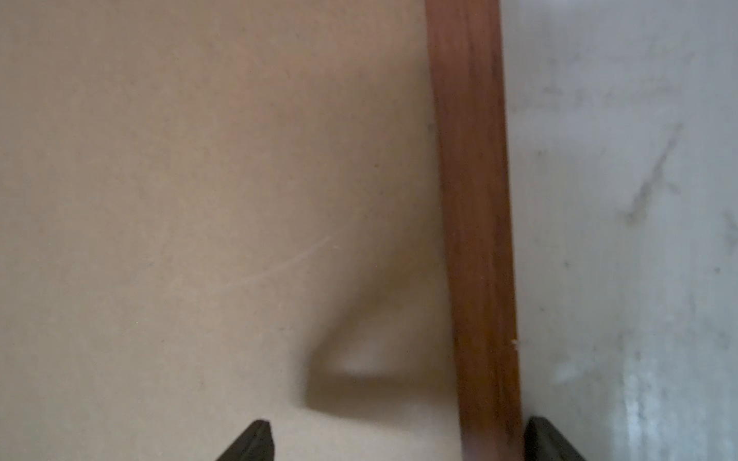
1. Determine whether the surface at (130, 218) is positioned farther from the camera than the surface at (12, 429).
No.
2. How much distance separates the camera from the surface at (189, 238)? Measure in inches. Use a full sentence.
The distance from the camera to the surface at (189, 238) is 5 in.
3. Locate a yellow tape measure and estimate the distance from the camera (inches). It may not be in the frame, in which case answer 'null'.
null
